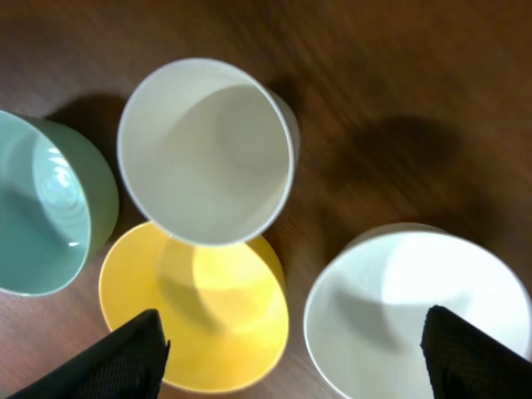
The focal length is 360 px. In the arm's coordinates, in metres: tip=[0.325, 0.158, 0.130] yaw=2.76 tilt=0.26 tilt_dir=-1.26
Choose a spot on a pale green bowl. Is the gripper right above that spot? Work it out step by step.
Pale green bowl: at (29, 188)
Going straight down, the gripper lands at: (333, 198)
Offset right in the image ≈ -0.225 m
Offset up in the image ≈ -0.004 m
Image right, in the arm's axes = (cos(yaw), sin(yaw)) = (cos(2.76), sin(2.76)) = (-0.928, 0.372)
Image up, in the arm's axes = (-sin(yaw), cos(yaw)) = (-0.372, -0.928)
Move = offset right × image right + offset up × image up = -0.225 × (-0.928, 0.372) + (-0.004) × (-0.372, -0.928) = (0.210, -0.080) m
Target = tip + move = (0.325, 0.158) + (0.210, -0.080) = (0.535, 0.078) m
Length of the move = √(0.210² + (-0.080)²) = 0.225 m
Lined up (within 0.02 m)? 0.225 ≥ 0.02, so no
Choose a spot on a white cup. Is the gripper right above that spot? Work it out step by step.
White cup: at (210, 134)
Going straight down, the gripper lands at: (333, 198)
Offset right in the image ≈ -0.076 m
Offset up in the image ≈ 0.039 m
Image right, in the arm's axes = (cos(yaw), sin(yaw)) = (cos(2.76), sin(2.76)) = (-0.928, 0.372)
Image up, in the arm's axes = (-sin(yaw), cos(yaw)) = (-0.372, -0.928)
Move = offset right × image right + offset up × image up = -0.076 × (-0.928, 0.372) + 0.039 × (-0.372, -0.928) = (0.056, -0.064) m
Target = tip + move = (0.325, 0.158) + (0.056, -0.064) = (0.381, 0.094) m
Length of the move = √(0.056² + (-0.064)²) = 0.085 m
Lined up (within 0.02 m)? 0.085 ≥ 0.02, so no
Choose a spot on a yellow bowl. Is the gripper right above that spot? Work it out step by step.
Yellow bowl: at (212, 287)
Going straight down, the gripper lands at: (333, 198)
Offset right in the image ≈ -0.085 m
Offset up in the image ≈ -0.071 m
Image right, in the arm's axes = (cos(yaw), sin(yaw)) = (cos(2.76), sin(2.76)) = (-0.928, 0.372)
Image up, in the arm's axes = (-sin(yaw), cos(yaw)) = (-0.372, -0.928)
Move = offset right × image right + offset up × image up = -0.085 × (-0.928, 0.372) + (-0.071) × (-0.372, -0.928) = (0.105, 0.034) m
Target = tip + move = (0.325, 0.158) + (0.105, 0.034) = (0.430, 0.192) m
Length of the move = √(0.105² + 0.034²) = 0.110 m
Lined up (within 0.02 m)? 0.110 ≥ 0.02, so no
